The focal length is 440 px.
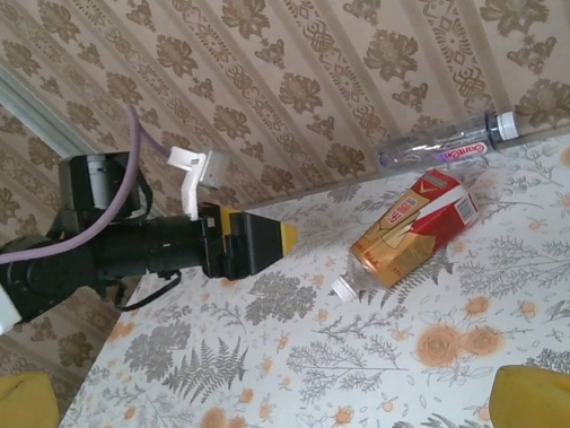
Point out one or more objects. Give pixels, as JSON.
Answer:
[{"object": "clear bottle", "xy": [445, 150]}]

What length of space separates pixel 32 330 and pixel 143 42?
0.544 meters

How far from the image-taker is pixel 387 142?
65.2cm

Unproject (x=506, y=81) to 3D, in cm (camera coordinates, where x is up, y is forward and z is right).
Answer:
(15.8, 53.9, 26.5)

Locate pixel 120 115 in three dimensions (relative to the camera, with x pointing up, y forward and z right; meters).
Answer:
(0.179, 0.793, -0.301)

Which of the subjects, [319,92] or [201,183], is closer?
[201,183]

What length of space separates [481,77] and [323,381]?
40.7cm

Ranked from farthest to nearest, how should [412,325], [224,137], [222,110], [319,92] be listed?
[224,137]
[222,110]
[319,92]
[412,325]

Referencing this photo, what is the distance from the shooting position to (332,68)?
0.594 m

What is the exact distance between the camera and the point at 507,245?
473 millimetres

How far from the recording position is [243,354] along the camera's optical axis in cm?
58.7

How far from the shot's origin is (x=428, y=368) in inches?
17.00

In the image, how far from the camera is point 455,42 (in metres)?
0.521

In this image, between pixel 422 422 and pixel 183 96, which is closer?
pixel 422 422

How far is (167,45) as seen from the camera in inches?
25.42

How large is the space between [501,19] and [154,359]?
66.1 centimetres

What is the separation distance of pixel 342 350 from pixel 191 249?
0.691 ft

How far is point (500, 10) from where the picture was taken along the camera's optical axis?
48.2 cm
